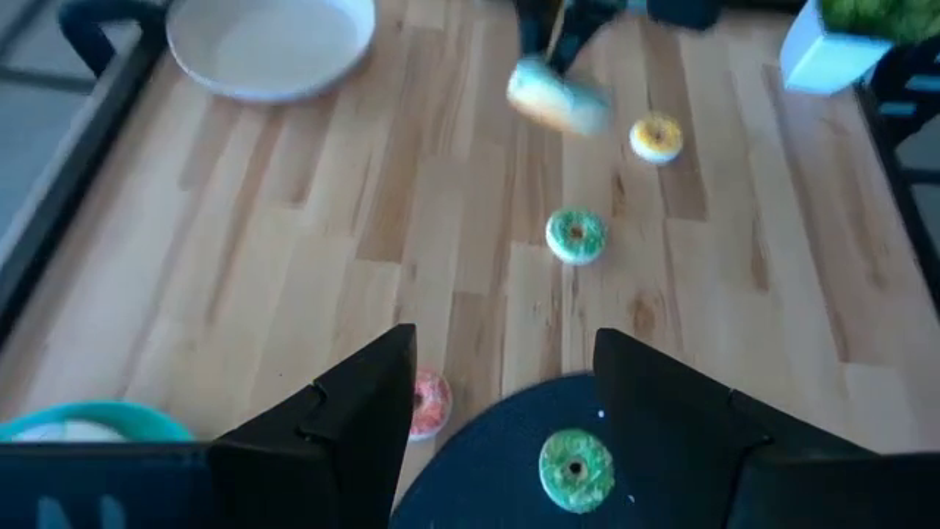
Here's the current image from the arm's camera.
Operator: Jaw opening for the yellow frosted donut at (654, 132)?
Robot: 0.047 metres.
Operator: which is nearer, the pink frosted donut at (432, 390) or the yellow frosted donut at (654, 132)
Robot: The pink frosted donut.
